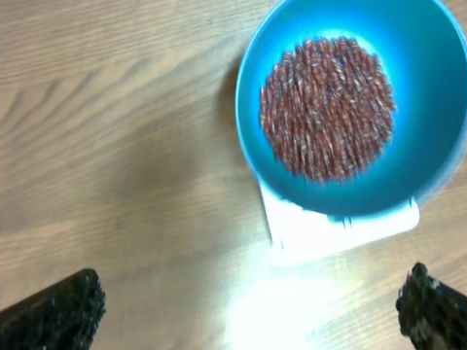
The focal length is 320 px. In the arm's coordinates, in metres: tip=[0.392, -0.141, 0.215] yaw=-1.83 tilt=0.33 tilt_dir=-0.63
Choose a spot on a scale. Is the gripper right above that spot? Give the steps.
Scale: pixel (309, 234)
Where the gripper would land: (229, 176)
Gap right in the picture: about 0.080 m
Gap up in the picture: about -0.056 m
Picture right, in the arm's axes = (cos(yaw), sin(yaw)) = (cos(-1.83), sin(-1.83)) = (-0.256, -0.967)
Picture up, in the arm's axes = (-sin(yaw), cos(yaw)) = (0.967, -0.256)
Move = gap right * picture right + gap up * picture up = 0.080 * (-0.256, -0.967) + (-0.056) * (0.967, -0.256) = (-0.075, -0.063) m
Goal = tip + move = (0.392, -0.141) + (-0.075, -0.063) = (0.317, -0.204) m
Distance to move = sqrt((-0.075)^2 + (-0.063)^2) = 0.098 m
Lined up (within 0.02 m)? 0.098 >= 0.02, so no
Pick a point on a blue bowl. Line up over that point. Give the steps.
Blue bowl: pixel (407, 30)
Where the gripper would land: (229, 176)
Gap right in the picture: about 0.133 m
Gap up in the picture: about 0.124 m
Picture right, in the arm's axes = (cos(yaw), sin(yaw)) = (cos(-1.83), sin(-1.83)) = (-0.256, -0.967)
Picture up, in the arm's axes = (-sin(yaw), cos(yaw)) = (0.967, -0.256)
Move = gap right * picture right + gap up * picture up = 0.133 * (-0.256, -0.967) + 0.124 * (0.967, -0.256) = (0.086, -0.160) m
Goal = tip + move = (0.392, -0.141) + (0.086, -0.160) = (0.478, -0.301) m
Distance to move = sqrt(0.086^2 + (-0.160)^2) = 0.182 m
Already lined up (within 0.02 m)? 0.182 >= 0.02, so no
